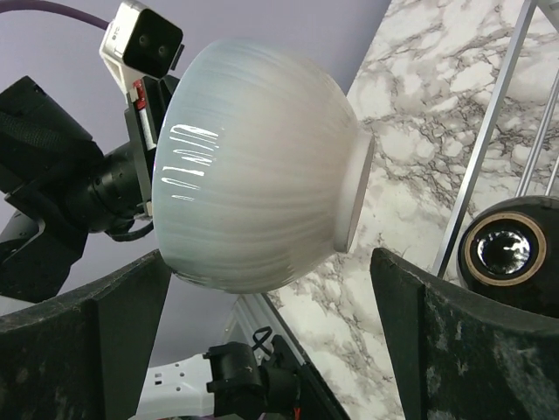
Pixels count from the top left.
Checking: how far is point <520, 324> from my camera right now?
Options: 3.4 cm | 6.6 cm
6.6 cm
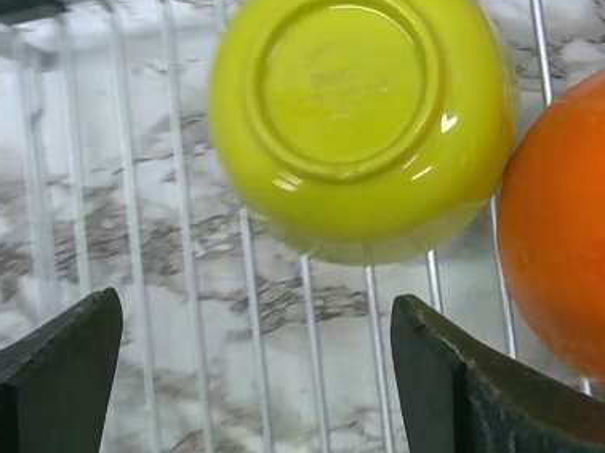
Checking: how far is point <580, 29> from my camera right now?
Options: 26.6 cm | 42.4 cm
26.6 cm
